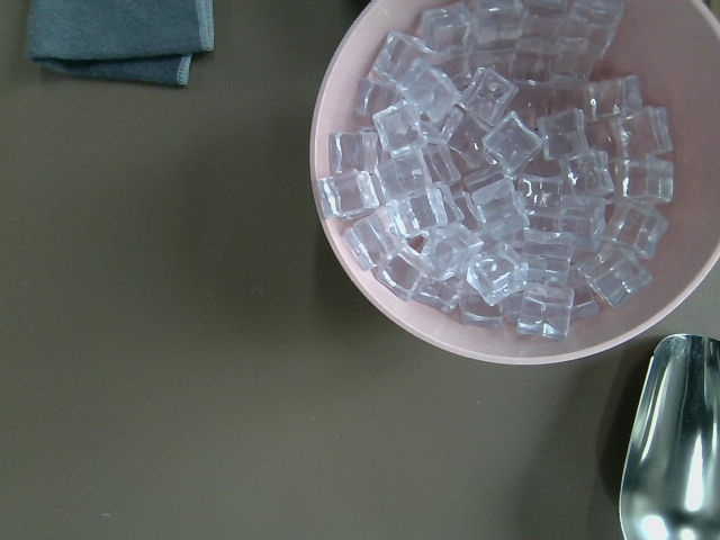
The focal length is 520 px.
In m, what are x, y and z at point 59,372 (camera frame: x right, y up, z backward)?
(-0.226, -0.078, -0.388)

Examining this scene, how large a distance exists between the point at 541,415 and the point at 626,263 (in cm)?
12.8

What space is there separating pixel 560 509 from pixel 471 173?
0.758 feet

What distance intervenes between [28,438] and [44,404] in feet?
0.100

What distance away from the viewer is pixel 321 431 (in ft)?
1.196

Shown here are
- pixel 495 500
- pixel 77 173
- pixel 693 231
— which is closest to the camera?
pixel 693 231

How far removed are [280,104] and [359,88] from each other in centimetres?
9.1

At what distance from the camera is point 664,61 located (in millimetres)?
265

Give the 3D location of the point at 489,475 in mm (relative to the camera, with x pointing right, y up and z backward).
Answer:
(87, -140, -351)

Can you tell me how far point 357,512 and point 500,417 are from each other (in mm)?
120

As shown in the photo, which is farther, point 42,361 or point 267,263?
point 42,361

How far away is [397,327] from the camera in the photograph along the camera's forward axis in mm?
354

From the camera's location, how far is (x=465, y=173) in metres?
0.301

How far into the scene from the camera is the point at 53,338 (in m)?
0.387

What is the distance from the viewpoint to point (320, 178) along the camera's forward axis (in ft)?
0.839

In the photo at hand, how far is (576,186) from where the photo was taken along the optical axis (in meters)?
0.287

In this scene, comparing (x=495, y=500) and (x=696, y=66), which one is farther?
(x=495, y=500)

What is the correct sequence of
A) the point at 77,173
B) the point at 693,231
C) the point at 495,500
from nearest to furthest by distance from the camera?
1. the point at 693,231
2. the point at 495,500
3. the point at 77,173

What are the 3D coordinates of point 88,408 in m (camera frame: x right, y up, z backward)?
(-0.203, -0.105, -0.386)

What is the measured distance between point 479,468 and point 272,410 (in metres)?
0.148

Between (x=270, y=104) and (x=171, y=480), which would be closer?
(x=270, y=104)

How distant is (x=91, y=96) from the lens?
0.372m

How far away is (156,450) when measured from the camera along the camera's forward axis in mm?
381
